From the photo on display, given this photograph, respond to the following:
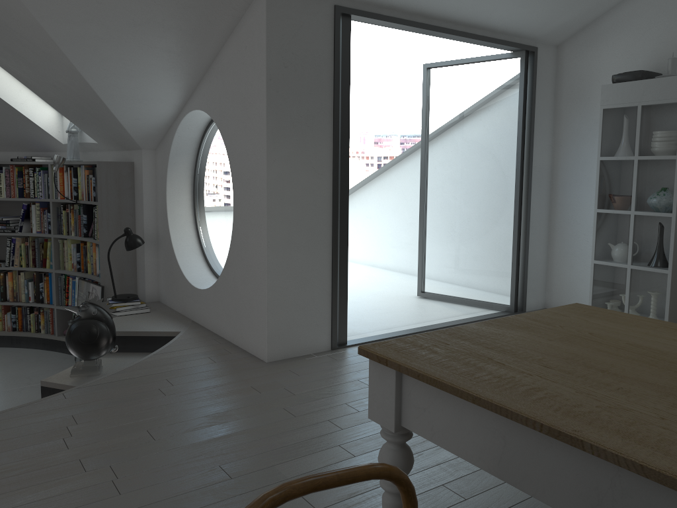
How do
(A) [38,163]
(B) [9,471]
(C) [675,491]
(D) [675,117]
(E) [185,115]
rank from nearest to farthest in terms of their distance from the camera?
(C) [675,491] → (B) [9,471] → (E) [185,115] → (A) [38,163] → (D) [675,117]

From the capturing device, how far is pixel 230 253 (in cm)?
433

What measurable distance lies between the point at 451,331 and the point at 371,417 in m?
0.36

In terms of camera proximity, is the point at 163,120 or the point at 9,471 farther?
the point at 163,120

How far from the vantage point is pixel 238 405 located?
3.20 meters

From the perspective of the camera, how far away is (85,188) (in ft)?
19.5

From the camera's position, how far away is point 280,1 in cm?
375

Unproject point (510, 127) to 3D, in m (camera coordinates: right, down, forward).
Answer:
(7.51, -4.74, 25.65)

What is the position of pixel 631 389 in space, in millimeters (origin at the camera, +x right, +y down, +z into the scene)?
(645, 338, 1292)

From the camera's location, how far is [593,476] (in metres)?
1.09

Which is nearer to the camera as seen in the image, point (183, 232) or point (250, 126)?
point (250, 126)

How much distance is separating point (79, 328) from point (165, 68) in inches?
77.5

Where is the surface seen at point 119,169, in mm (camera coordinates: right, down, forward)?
(-2132, -649, 5701)

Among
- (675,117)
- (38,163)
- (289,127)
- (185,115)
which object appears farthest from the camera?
(675,117)

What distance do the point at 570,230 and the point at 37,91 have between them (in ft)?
16.6

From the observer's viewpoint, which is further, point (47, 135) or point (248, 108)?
point (47, 135)

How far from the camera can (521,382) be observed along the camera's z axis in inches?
52.4

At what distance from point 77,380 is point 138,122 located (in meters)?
2.20

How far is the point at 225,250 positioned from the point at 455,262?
11006 millimetres

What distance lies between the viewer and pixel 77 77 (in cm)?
431

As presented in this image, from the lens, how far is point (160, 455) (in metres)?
2.63

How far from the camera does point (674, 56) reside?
4570 mm

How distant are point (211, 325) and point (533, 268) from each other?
2.98 meters
